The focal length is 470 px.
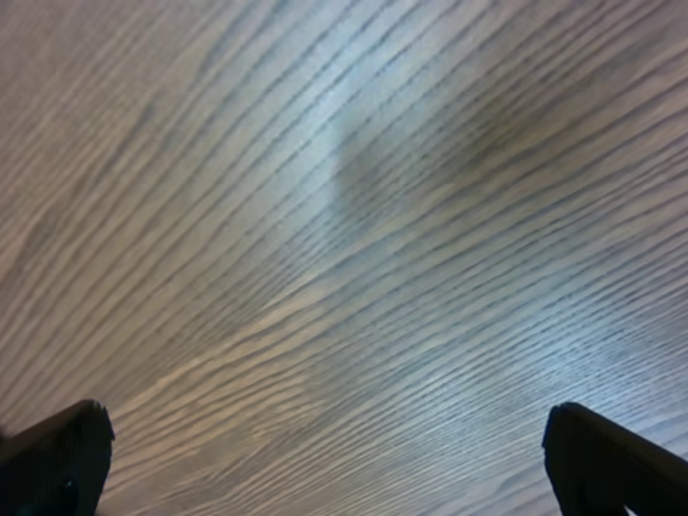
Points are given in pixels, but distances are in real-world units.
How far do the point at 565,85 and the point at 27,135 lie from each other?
274 mm

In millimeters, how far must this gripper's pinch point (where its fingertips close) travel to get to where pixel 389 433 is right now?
197

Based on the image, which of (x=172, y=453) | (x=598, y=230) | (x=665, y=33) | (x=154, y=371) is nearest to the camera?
(x=665, y=33)

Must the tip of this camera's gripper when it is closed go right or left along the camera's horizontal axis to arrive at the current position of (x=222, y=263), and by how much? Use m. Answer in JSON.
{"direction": "left", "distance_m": 0.064}

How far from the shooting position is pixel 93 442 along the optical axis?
0.286ft

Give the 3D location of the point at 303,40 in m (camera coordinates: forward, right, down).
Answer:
(0.210, -0.019, -0.099)

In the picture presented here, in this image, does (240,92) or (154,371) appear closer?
(240,92)

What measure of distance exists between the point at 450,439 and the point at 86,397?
241mm

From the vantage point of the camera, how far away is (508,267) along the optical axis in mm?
231

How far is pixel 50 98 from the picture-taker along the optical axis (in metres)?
0.240

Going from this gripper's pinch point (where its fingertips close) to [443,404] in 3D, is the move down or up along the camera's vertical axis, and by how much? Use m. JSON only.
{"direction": "down", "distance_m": 0.048}

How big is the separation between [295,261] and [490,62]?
0.435 feet

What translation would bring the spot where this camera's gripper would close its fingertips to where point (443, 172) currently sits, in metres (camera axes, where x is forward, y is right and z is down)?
(0.125, 0.050, -0.075)

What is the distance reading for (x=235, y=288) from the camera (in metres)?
0.260

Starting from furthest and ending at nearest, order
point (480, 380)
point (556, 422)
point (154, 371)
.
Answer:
point (154, 371) > point (480, 380) > point (556, 422)

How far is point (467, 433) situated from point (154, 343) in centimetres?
19.5

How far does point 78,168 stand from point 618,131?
10.61 inches

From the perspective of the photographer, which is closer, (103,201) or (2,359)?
(103,201)

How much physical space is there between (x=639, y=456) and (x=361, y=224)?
6.88 inches

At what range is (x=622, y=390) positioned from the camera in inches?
9.58

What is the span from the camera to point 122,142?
0.792 ft

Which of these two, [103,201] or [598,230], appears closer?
[598,230]

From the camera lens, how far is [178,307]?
0.890ft

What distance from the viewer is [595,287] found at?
22.7cm

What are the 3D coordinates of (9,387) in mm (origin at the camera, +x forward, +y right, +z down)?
(319, -238, 92)

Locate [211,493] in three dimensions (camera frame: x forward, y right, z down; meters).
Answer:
(0.321, -0.093, 0.165)

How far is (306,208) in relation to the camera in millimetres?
237
